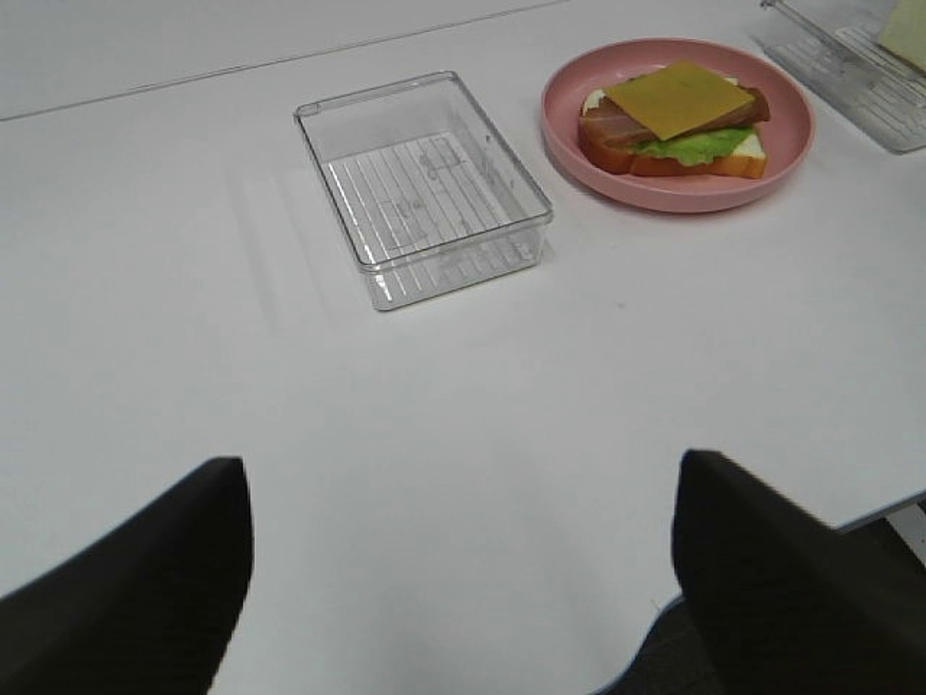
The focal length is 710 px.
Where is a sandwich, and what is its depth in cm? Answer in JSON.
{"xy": [683, 119], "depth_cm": 54.0}
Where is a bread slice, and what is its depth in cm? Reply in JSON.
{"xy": [747, 162], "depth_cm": 53.4}
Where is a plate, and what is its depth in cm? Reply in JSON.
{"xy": [612, 64], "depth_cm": 63.2}
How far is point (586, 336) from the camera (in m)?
0.458
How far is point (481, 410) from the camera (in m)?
0.423
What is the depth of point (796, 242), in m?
0.508
